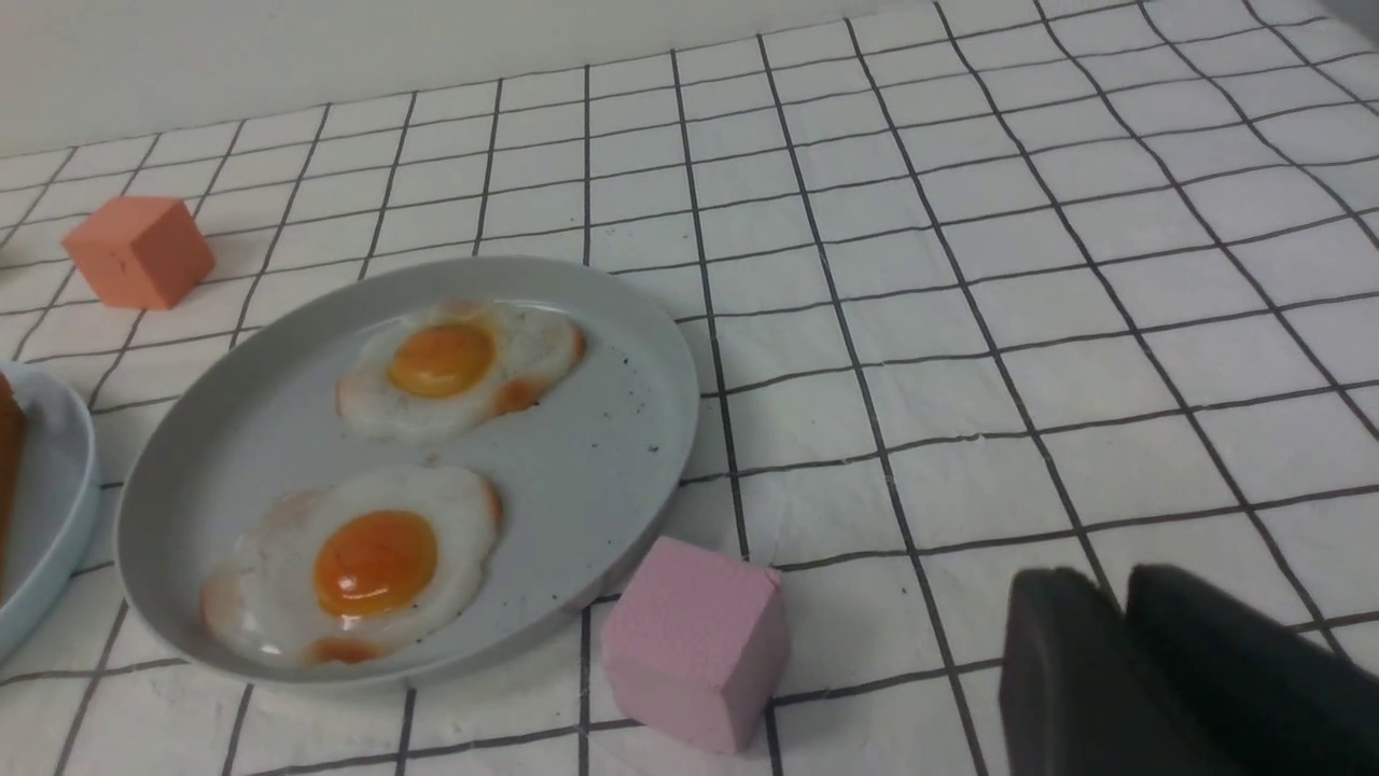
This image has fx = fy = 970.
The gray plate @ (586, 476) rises 1.8 cm from the table.
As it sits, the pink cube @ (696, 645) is 3.6 cm tall.
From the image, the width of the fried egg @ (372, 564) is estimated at 9.0 cm.
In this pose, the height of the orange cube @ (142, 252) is 3.5 cm.
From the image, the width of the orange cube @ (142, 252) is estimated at 5.0 cm.
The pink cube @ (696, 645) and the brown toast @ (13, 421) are 29.0 cm apart.
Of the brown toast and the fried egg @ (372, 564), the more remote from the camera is the brown toast.
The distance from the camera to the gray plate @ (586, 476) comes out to 31.6 cm.
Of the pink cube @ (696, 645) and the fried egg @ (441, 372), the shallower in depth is the pink cube.
